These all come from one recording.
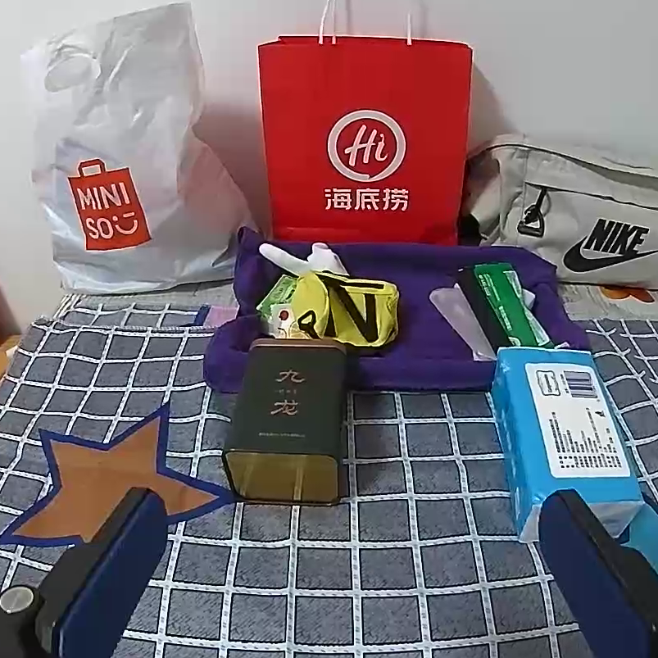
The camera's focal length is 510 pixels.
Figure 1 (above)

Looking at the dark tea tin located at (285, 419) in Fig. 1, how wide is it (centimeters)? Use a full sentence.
The estimated width of the dark tea tin located at (285, 419) in Fig. 1 is 8.0 centimetres.
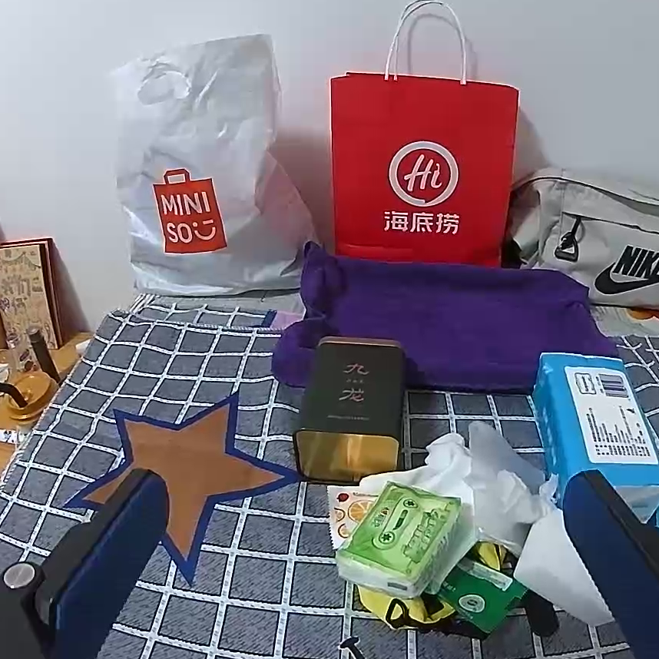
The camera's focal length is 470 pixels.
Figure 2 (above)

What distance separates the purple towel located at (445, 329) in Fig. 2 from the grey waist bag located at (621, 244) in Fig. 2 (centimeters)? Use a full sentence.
The purple towel located at (445, 329) in Fig. 2 and the grey waist bag located at (621, 244) in Fig. 2 are 28.0 centimetres apart.
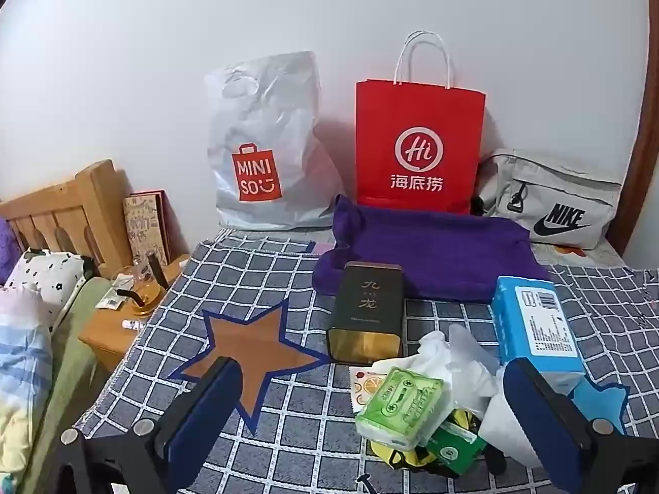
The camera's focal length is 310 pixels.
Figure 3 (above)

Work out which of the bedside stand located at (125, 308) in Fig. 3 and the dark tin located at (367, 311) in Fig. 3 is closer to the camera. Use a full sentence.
Comparing the bedside stand located at (125, 308) in Fig. 3 with the dark tin located at (367, 311) in Fig. 3, the nearer to the camera is the dark tin.
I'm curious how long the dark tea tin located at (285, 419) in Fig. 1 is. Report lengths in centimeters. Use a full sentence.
At its longest, the dark tea tin located at (285, 419) in Fig. 1 measures roughly 13.2 centimetres.
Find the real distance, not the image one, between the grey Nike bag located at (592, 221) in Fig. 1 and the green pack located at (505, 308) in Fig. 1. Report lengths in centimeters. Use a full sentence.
In the real scene, the grey Nike bag located at (592, 221) in Fig. 1 and the green pack located at (505, 308) in Fig. 1 are separated by 18.9 centimetres, point to point.
